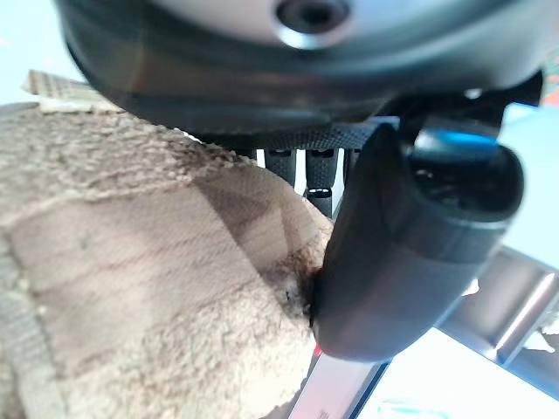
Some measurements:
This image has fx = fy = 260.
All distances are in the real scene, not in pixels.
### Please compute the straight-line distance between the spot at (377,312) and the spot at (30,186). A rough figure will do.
approximately 10 cm

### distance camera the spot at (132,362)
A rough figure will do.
approximately 7 cm

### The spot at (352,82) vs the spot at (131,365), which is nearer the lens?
the spot at (352,82)

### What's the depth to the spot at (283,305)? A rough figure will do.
approximately 8 cm

